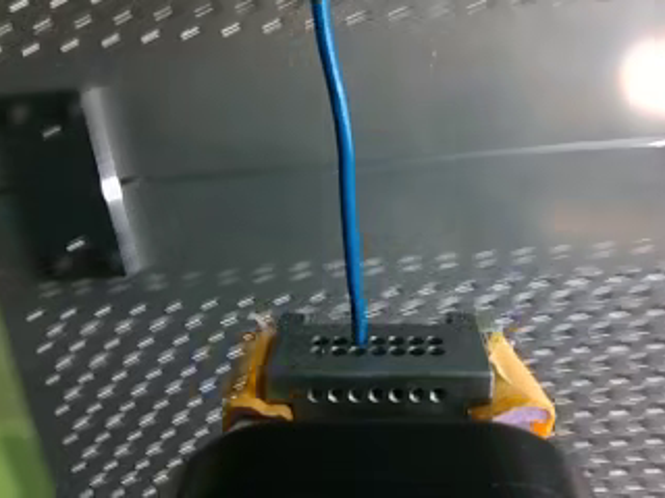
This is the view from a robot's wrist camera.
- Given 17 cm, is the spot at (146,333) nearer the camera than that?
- Nope
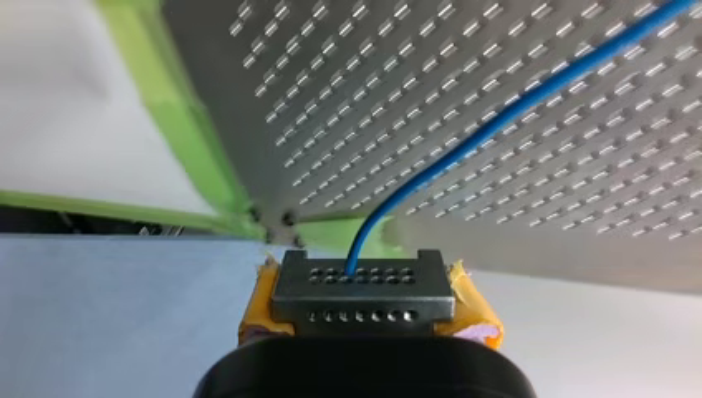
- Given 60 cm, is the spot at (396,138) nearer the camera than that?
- Yep
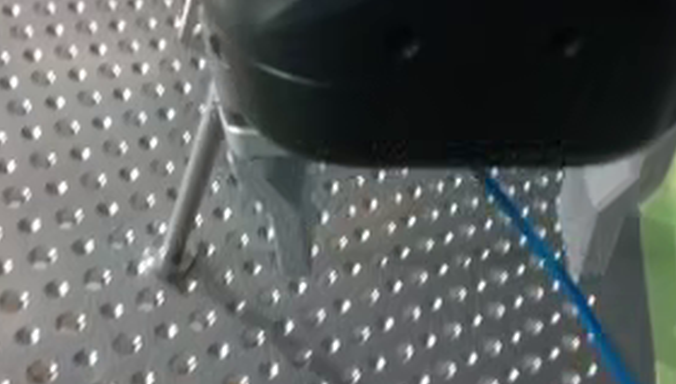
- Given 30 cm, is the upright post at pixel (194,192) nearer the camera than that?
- Yep
